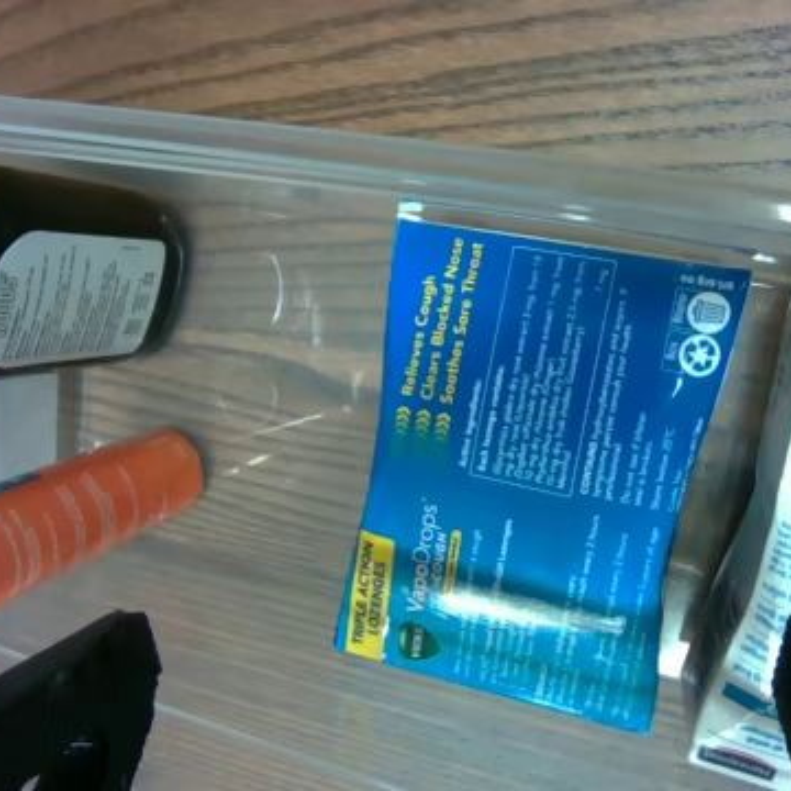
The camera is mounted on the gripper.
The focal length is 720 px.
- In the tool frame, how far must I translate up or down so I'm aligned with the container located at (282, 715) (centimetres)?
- It's 13 cm down.
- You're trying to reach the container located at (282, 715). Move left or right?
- For the container located at (282, 715), it's left.
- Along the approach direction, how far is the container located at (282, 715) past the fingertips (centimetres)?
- That'd be 10 cm.
